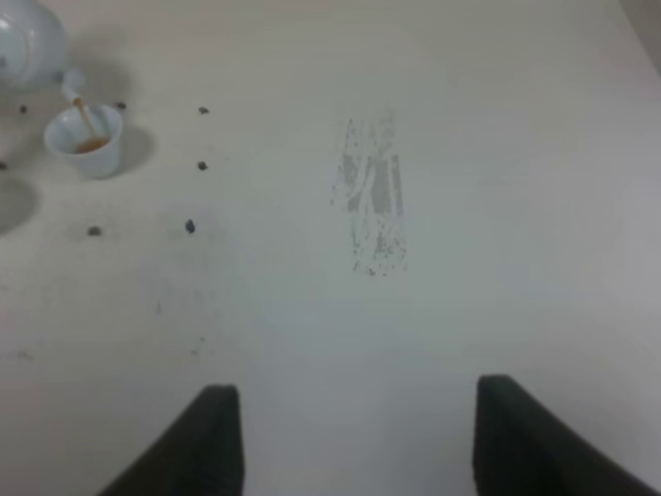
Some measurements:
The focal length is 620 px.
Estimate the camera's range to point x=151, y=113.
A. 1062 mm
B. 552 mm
B
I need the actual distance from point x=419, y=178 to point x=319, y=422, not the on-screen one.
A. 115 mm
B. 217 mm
B
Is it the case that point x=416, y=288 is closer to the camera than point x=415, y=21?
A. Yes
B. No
A
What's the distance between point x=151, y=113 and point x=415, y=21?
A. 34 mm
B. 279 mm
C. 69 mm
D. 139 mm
B
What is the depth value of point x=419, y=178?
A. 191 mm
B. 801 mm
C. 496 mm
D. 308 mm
C
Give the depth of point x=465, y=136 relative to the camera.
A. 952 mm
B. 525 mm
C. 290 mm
B
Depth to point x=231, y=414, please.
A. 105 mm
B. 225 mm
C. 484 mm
A
